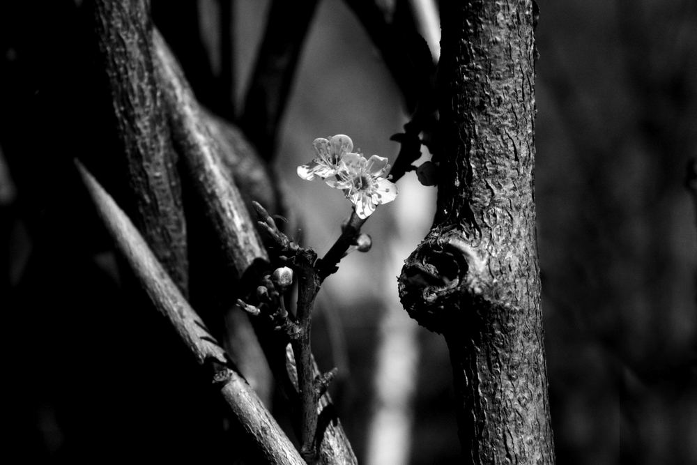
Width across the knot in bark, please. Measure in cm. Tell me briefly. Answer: Approximately 2.7 cm.
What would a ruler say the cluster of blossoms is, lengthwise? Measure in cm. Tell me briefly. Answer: Around 3.4 cm, longest side.
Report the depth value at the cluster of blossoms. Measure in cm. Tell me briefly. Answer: Its depth is about 34.1 cm.
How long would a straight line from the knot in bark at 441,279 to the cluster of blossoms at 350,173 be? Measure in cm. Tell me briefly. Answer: Roughly 5.1 cm.
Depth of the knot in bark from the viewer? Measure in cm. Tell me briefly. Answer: Somewhere near 32.1 cm.
